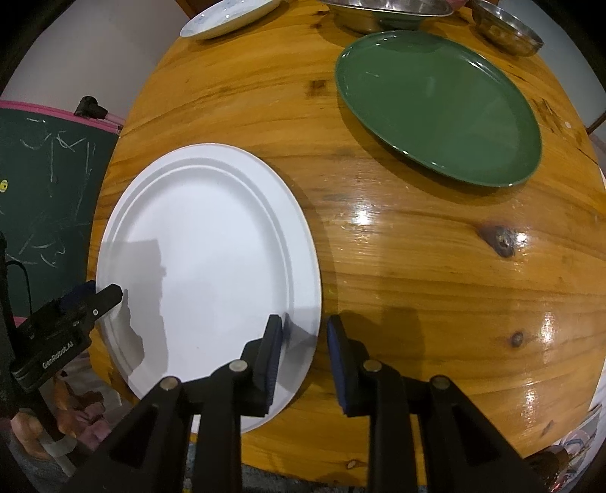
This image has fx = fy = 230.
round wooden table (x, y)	(435,265)
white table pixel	not in the image
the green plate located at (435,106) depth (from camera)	12.4 centimeters
